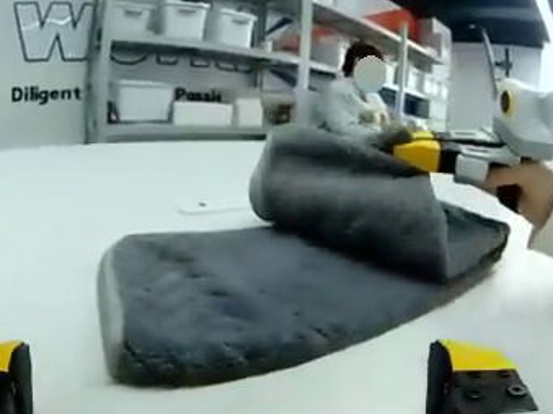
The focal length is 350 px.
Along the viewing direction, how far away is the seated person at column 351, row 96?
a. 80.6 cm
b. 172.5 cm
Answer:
b
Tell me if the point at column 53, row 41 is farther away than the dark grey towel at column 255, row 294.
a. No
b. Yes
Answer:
b
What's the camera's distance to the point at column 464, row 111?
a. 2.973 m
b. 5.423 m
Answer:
b
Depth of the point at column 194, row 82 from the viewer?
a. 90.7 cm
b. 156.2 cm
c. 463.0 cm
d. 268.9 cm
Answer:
d
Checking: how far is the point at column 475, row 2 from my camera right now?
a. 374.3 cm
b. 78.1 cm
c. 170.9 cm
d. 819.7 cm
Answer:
a
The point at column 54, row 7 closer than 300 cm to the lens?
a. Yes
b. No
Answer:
a
